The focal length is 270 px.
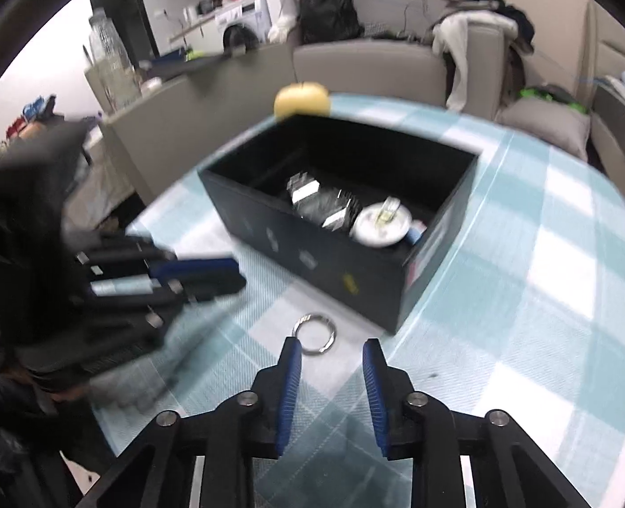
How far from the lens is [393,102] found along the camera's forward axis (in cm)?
40.8

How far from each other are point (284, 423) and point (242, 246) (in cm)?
18.1

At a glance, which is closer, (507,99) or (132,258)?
(132,258)

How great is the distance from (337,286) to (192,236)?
17.3cm

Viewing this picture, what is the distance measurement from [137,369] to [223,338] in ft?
0.28

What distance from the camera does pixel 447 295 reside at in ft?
0.55

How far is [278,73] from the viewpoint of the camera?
1.462 ft

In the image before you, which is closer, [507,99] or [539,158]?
[539,158]

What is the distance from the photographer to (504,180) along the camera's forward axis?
0.773ft

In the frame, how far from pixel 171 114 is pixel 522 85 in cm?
182.3

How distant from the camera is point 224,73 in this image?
37.2cm

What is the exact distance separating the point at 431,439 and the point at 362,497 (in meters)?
0.09

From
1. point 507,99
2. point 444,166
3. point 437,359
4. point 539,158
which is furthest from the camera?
point 507,99

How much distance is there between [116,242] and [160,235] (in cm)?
12.5

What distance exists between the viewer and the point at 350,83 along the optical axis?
4.208ft

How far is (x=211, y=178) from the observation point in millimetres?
182

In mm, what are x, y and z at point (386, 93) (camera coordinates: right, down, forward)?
(361, -833, 1200)

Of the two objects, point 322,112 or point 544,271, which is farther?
point 322,112

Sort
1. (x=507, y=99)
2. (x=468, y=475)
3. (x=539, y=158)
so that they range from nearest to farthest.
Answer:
(x=468, y=475), (x=539, y=158), (x=507, y=99)

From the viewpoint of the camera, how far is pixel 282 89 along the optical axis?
0.47m

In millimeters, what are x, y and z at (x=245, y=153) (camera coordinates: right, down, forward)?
(-58, -86, 218)

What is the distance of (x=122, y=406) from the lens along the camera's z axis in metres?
0.15

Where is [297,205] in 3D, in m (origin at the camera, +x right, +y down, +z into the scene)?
(-0.013, -0.040, 0.222)
